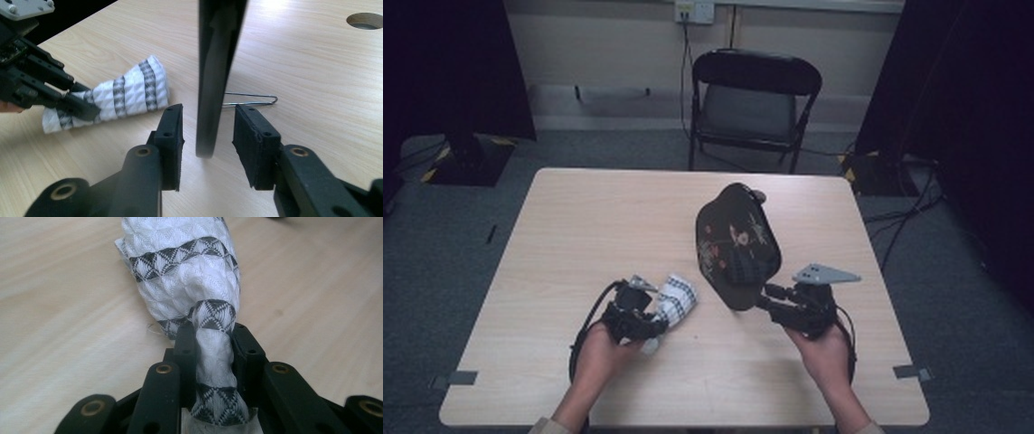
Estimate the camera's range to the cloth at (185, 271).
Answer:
roughly 3.1 inches
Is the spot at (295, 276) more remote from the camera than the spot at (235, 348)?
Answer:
yes
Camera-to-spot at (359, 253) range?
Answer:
roughly 7.2 inches
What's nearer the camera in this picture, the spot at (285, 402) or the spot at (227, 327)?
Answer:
the spot at (285, 402)
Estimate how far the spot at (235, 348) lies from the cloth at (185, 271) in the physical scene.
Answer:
roughly 1.4 inches
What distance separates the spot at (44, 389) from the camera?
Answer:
roughly 4.1 inches
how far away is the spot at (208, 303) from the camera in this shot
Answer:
roughly 2.9 inches
